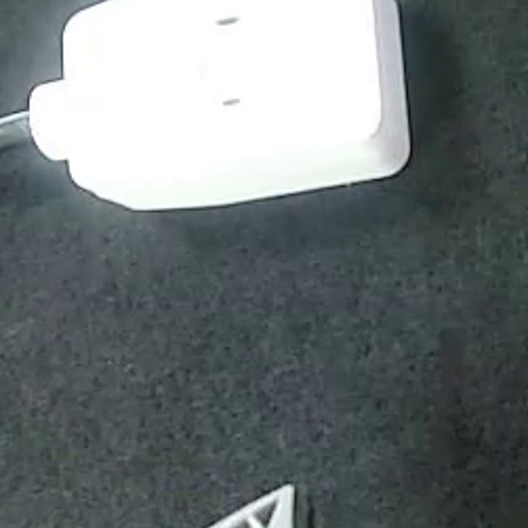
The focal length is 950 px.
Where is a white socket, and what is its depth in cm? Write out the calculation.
Pixel: (228, 74)
Endpoints: (30, 122), (401, 47)
Apparent size = sqrt((401 - 30)^2 + (122 - 47)^2) = 379 px
True size ≈ 5.1 cm
Depth = focal length * true size / apparent size = 950 * 5.1 / 379 = 12.8 cm
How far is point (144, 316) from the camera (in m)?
0.139
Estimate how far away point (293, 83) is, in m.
0.114
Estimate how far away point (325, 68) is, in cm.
11.3
